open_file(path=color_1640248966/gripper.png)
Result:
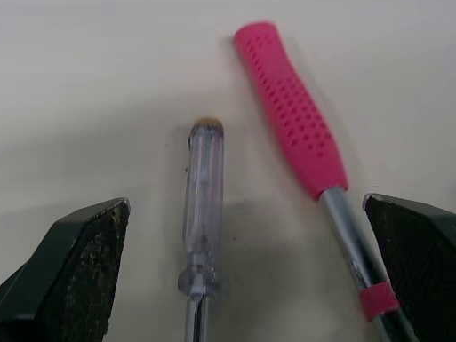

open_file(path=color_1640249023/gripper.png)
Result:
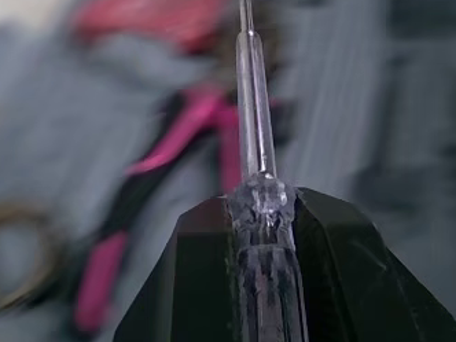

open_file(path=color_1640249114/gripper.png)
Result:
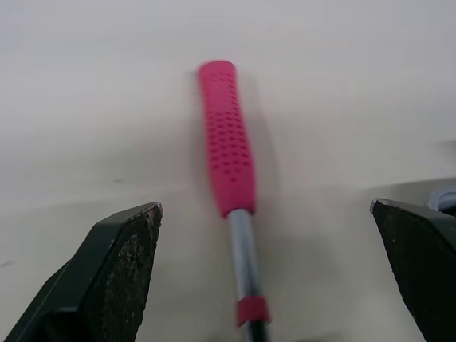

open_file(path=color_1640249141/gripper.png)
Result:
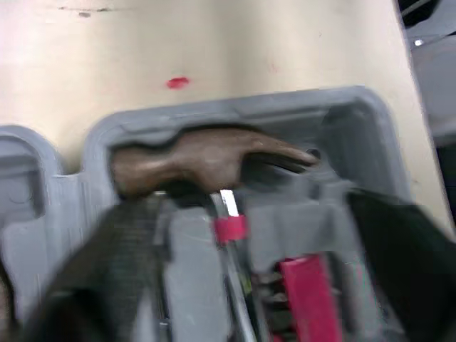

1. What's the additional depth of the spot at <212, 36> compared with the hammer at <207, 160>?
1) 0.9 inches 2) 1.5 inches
1)
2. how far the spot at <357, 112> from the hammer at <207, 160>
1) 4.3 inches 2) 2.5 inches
2)
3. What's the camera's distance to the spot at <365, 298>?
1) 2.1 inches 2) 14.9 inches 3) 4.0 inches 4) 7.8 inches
3)
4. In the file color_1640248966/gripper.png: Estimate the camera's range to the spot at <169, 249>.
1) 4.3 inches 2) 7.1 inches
1)
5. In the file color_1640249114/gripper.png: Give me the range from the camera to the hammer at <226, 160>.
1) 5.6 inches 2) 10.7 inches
1)
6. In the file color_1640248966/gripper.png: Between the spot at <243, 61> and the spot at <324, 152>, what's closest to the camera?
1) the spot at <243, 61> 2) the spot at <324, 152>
2)
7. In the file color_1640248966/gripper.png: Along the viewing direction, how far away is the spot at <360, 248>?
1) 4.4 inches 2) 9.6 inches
1)
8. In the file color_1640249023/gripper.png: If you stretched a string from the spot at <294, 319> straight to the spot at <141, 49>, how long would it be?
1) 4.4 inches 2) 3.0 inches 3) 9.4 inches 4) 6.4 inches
4)
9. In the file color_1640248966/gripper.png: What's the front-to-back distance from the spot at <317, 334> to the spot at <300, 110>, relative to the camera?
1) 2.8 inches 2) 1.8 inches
2)
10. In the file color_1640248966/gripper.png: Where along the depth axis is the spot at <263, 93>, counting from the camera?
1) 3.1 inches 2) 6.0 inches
2)
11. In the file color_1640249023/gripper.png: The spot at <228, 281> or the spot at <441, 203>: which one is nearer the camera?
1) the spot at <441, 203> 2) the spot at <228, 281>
2)
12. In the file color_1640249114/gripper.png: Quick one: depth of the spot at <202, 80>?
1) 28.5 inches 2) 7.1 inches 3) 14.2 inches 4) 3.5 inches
2)
